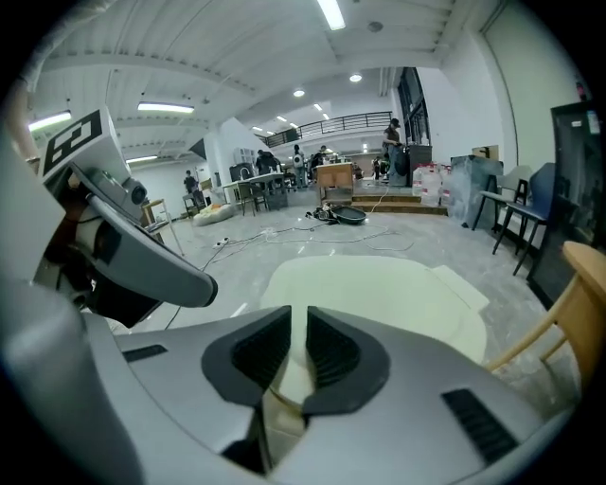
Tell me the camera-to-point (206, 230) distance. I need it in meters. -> about 2.32 m
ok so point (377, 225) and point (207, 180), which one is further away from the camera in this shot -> point (207, 180)
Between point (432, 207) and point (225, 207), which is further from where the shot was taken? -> point (225, 207)
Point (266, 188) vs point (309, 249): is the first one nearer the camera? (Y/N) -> N
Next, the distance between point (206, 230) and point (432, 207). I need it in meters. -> about 3.67 m
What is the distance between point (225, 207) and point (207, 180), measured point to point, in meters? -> about 2.49 m
